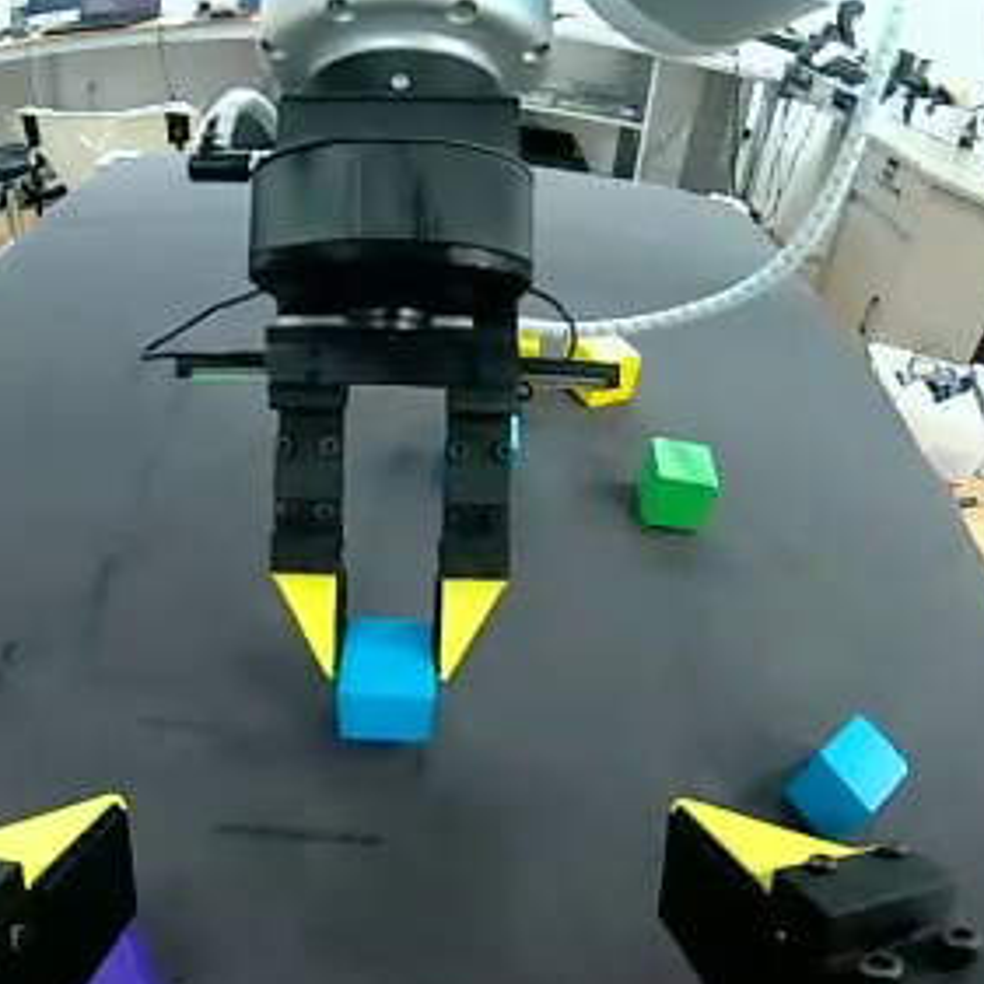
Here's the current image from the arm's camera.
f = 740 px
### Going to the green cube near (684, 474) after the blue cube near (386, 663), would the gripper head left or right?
Right.

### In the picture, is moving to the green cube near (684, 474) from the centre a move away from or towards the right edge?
Towards.

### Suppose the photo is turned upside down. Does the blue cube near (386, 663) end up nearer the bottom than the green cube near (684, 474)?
No.

